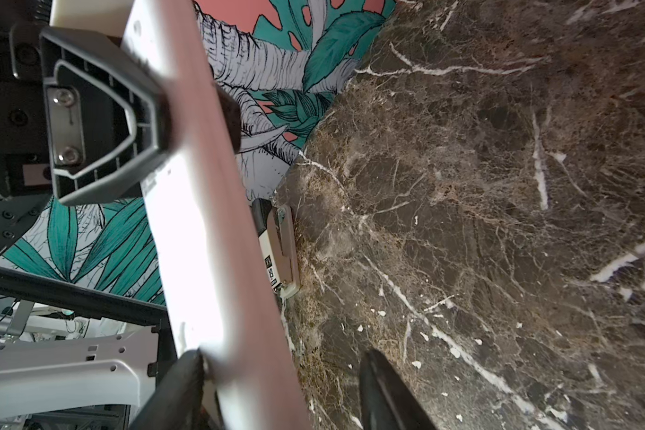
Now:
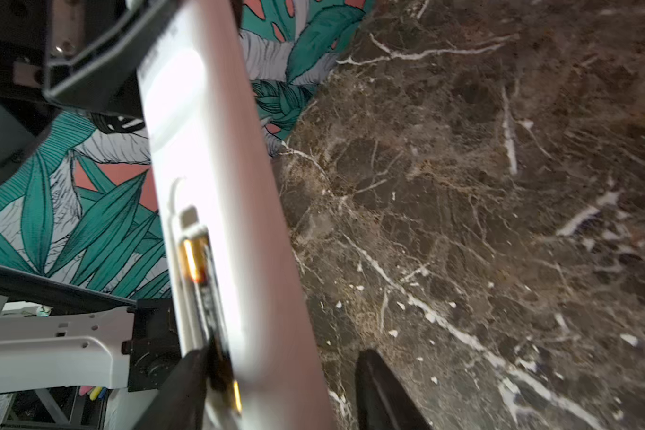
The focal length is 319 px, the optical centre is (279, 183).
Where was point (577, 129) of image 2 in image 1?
[614, 167]
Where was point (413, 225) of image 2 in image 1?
[436, 254]
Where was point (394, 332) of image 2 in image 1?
[418, 363]
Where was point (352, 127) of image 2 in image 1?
[371, 142]
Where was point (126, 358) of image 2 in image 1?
[152, 380]
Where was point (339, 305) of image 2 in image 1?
[360, 329]
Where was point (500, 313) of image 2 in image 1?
[528, 356]
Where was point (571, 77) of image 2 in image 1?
[609, 109]
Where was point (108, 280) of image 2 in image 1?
[131, 285]
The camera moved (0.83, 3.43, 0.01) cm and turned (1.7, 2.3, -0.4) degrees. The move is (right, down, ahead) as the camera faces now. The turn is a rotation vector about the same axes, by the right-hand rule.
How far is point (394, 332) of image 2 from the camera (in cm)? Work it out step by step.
Match in image 1: (418, 363)
Lens distortion: small, but non-square pixels can throw off triangulation
Estimated depth ≈ 27.8 cm
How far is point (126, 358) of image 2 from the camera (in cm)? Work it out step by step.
Match in image 1: (152, 380)
Lens distortion: small, but non-square pixels can throw off triangulation
Estimated depth ≈ 31.6 cm
